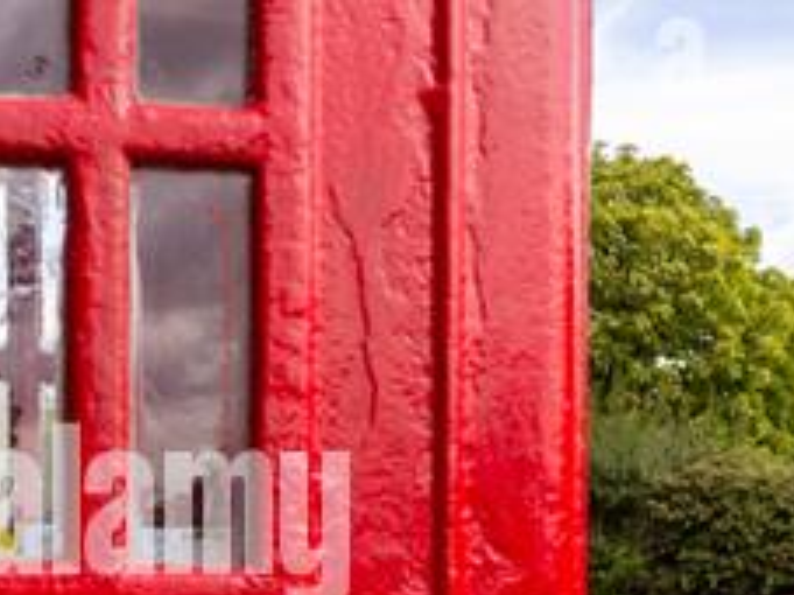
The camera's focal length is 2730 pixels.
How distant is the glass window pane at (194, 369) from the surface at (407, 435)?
0.14 m
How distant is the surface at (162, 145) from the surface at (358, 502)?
0.26 m
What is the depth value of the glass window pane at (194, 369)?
1.73 m
